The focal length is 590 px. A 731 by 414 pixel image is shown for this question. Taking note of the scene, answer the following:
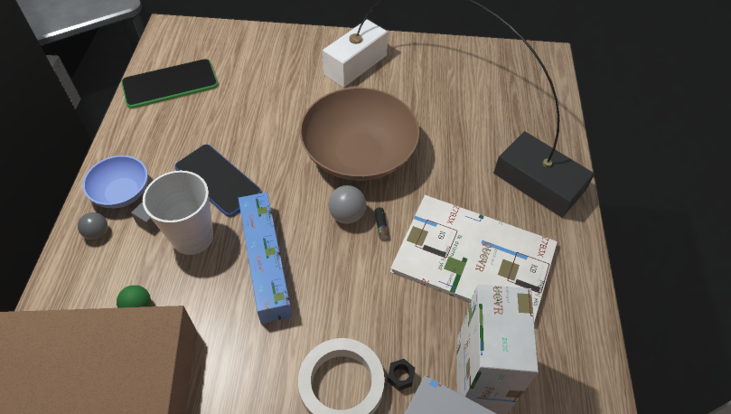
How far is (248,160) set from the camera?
958mm

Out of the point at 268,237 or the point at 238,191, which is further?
the point at 238,191

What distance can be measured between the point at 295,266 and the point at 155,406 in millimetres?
269

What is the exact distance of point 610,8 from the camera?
2610 mm

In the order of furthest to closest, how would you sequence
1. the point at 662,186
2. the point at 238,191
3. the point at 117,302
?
the point at 662,186 > the point at 238,191 > the point at 117,302

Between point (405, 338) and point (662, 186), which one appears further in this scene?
point (662, 186)

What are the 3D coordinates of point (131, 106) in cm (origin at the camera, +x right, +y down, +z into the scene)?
(-40.2, -17.3, 101.3)

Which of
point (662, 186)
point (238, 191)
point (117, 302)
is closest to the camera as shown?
point (117, 302)

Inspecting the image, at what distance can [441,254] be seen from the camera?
2.790ft

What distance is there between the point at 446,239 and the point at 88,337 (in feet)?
1.61

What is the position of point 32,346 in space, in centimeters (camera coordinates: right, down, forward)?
(-39.2, 16.4, 69.5)

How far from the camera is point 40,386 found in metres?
0.67

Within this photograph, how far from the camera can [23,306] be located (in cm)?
80.3

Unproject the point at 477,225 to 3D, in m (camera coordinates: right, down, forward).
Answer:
(0.168, 0.028, 0.880)

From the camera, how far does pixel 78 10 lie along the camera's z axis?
180.4 cm

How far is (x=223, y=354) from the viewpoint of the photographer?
77.0 cm

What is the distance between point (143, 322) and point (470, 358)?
0.39 meters

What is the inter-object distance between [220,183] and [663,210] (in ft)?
5.34

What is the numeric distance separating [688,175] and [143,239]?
1.90 m

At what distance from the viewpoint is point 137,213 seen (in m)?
0.86

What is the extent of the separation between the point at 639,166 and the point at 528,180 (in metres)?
1.39

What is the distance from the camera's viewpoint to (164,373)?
26.75 inches

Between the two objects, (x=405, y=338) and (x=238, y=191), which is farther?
(x=238, y=191)
